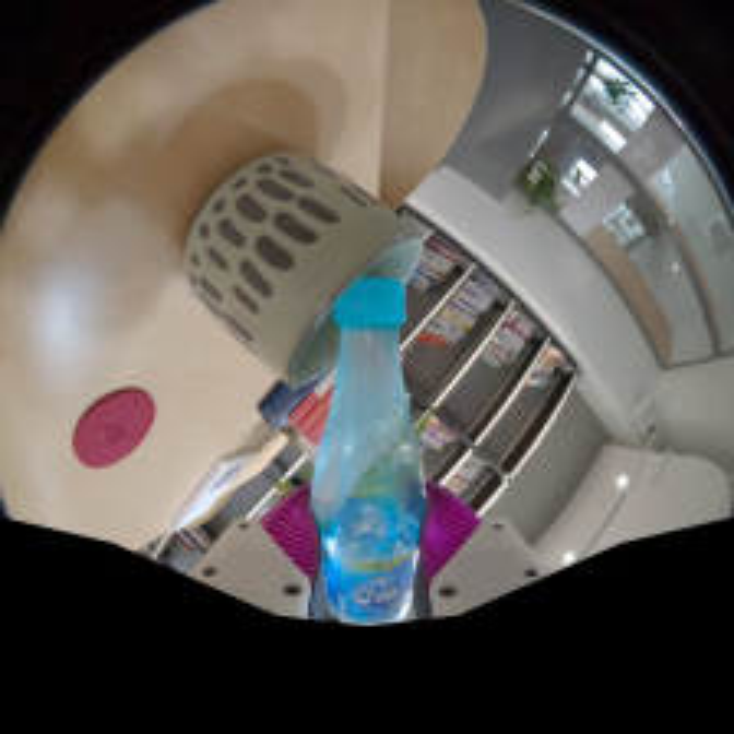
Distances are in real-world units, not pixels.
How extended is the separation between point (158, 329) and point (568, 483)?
3130 mm

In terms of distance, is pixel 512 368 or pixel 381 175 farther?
pixel 512 368

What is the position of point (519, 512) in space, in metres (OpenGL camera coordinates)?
(1.375, -1.333, -2.079)

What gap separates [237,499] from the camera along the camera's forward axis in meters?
2.08

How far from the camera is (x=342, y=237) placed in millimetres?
93

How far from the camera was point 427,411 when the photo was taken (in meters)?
1.89

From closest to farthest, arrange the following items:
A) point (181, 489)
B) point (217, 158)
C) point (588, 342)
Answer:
point (217, 158) < point (181, 489) < point (588, 342)

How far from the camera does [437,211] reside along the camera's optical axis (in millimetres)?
1899

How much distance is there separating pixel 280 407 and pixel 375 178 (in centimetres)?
34.1

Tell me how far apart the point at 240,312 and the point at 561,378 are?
2.69m

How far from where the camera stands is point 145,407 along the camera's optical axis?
0.17 meters

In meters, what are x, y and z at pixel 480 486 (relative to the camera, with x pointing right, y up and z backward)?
(0.912, -0.981, -2.064)

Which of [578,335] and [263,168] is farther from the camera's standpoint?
[578,335]

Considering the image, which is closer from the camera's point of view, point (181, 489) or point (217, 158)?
point (217, 158)

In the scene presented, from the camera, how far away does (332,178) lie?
0.349 feet

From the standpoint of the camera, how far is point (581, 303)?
1832 millimetres

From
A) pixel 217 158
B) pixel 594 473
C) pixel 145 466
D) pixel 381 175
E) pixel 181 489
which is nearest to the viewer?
pixel 217 158

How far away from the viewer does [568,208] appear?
1681 mm

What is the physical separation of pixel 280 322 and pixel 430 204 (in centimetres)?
223.8

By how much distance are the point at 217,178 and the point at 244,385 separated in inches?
10.33

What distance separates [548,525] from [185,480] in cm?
306.9

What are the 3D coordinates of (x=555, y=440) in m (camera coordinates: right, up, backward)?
(1.712, -0.682, -2.142)

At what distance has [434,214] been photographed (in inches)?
75.19
